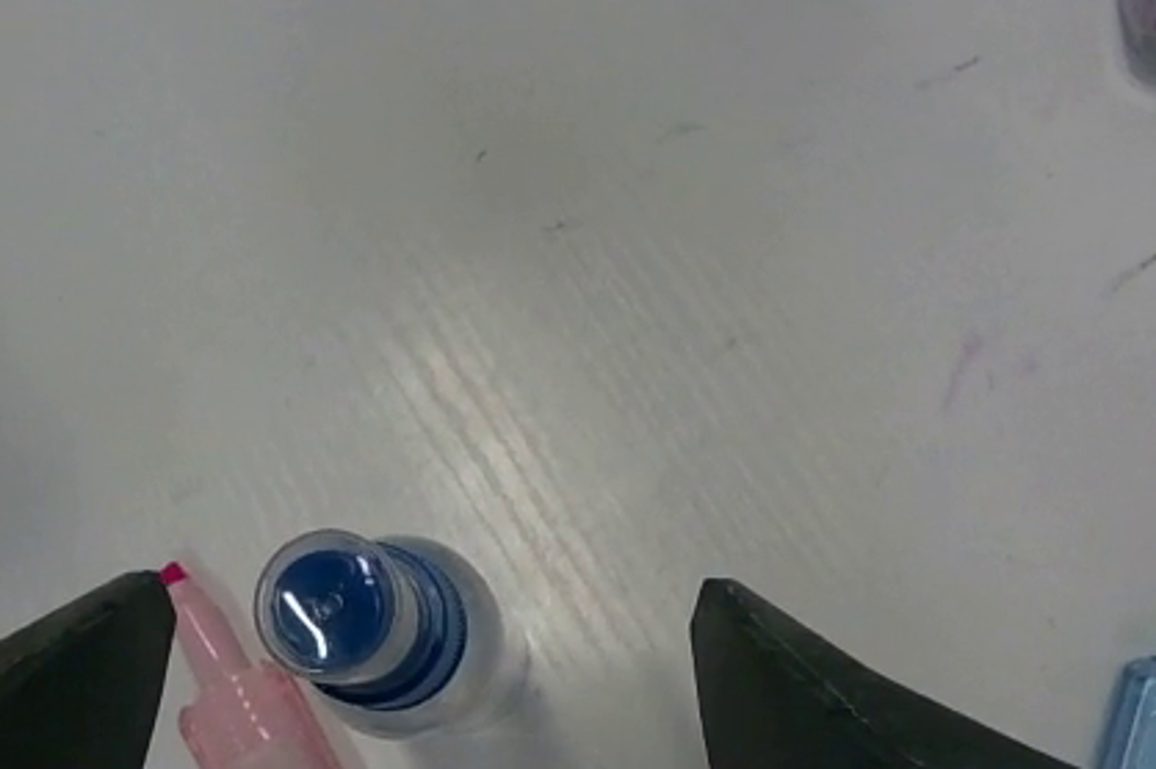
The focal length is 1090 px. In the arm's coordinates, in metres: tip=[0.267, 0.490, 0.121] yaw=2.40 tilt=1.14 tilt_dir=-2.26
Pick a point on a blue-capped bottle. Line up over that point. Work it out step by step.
Blue-capped bottle: at (383, 623)
Spot straight below the gripper: (424, 604)
Offset right in the picture ≈ -0.001 m
Offset up in the picture ≈ -0.006 m
Picture right, in the arm's axes = (cos(yaw), sin(yaw)) = (cos(2.40), sin(2.40)) = (-0.737, 0.675)
Picture up, in the arm's axes = (-sin(yaw), cos(yaw)) = (-0.675, -0.737)
Move = offset right × picture right + offset up × picture up = -0.001 × (-0.737, 0.675) + (-0.006) × (-0.675, -0.737) = (0.005, 0.004) m
New position = tip + move = (0.267, 0.490) + (0.005, 0.004) = (0.272, 0.494) m
Distance to move = √(0.005² + 0.004²) = 0.006 m
Lined up to begin with (within 0.02 m)? 0.006 < 0.02, so yes
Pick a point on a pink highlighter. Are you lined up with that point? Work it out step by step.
Pink highlighter: at (255, 737)
Spot straight below the gripper: (424, 604)
Offset right in the picture ≈ -0.052 m
Offset up in the picture ≈ -0.016 m
Picture right, in the arm's axes = (cos(yaw), sin(yaw)) = (cos(2.40), sin(2.40)) = (-0.737, 0.675)
Picture up, in the arm's axes = (-sin(yaw), cos(yaw)) = (-0.675, -0.737)
Move = offset right × picture right + offset up × picture up = -0.052 × (-0.737, 0.675) + (-0.016) × (-0.675, -0.737) = (0.049, -0.023) m
New position = tip + move = (0.267, 0.490) + (0.049, -0.023) = (0.316, 0.467) m
Distance to move = √(0.049² + (-0.023)²) = 0.054 m
Lined up (within 0.02 m)? 0.054 ≥ 0.02, so no
